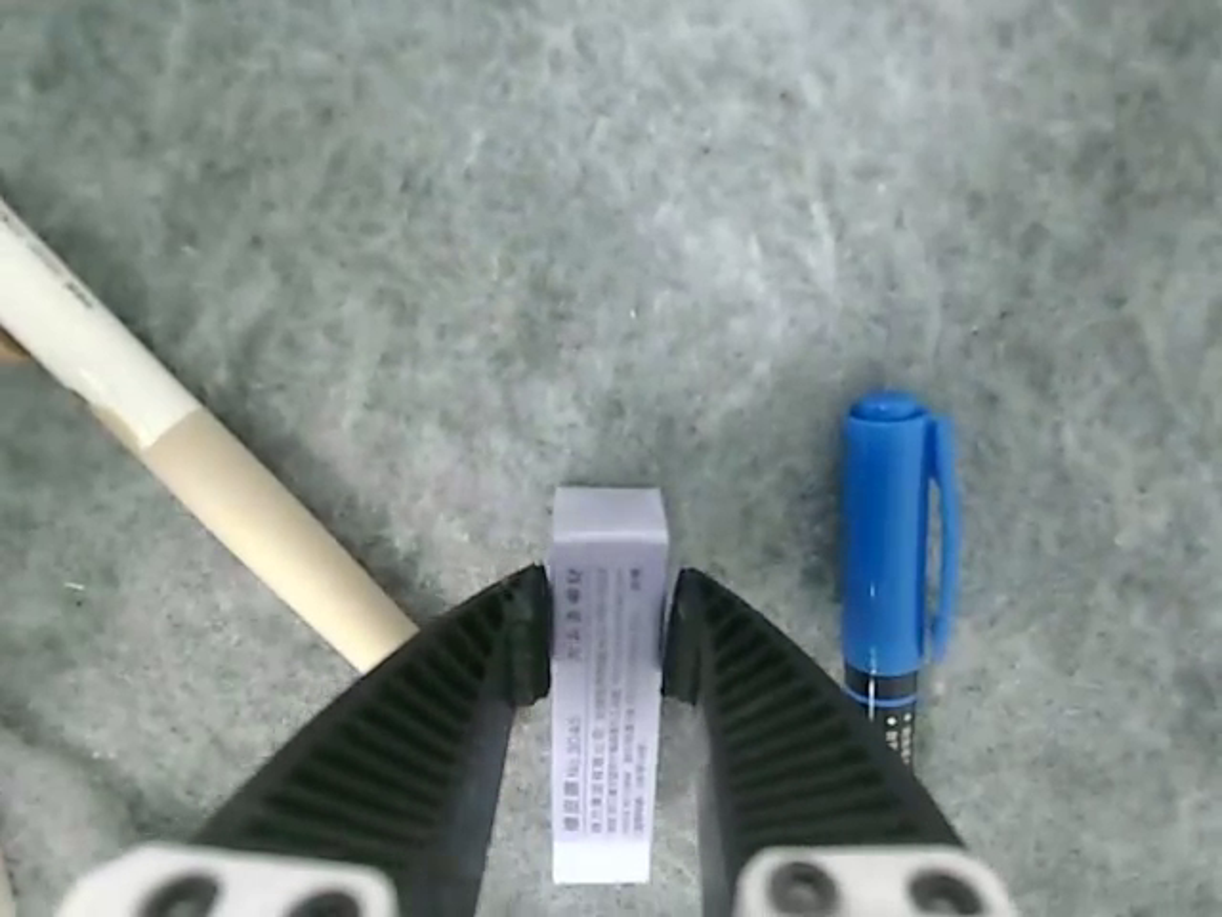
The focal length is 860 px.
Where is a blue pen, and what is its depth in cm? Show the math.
Location: (894, 554)
Opposite edges: (841, 574), (957, 577)
Span in pixels = sqrt((957 - 841)**2 + (577 - 574)**2) = 116 px
Real span ~ 1.7 cm
Depth = focal length * real span / span in pixels = 860 * 1.7 / 116 = 12.6 cm
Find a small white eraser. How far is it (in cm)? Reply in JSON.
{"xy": [611, 726], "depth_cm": 12.5}
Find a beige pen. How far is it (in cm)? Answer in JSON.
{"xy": [212, 497], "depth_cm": 11.9}
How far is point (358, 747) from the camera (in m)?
0.09
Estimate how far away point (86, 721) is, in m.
0.14
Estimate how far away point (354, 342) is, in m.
0.12
